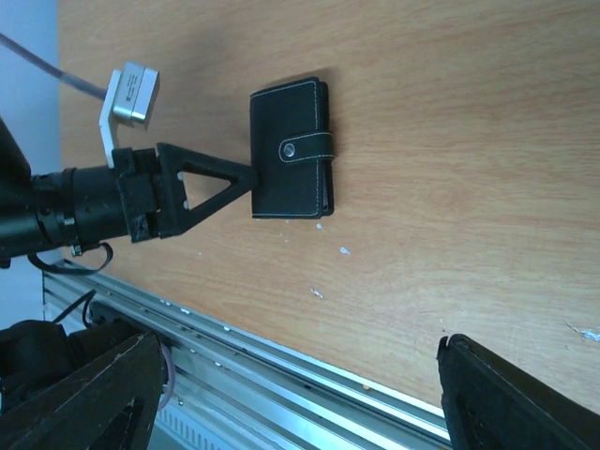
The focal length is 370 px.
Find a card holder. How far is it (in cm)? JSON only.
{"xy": [291, 136], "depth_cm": 28.3}
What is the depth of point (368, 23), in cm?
26.1
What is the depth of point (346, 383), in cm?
30.2
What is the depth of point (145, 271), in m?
0.468
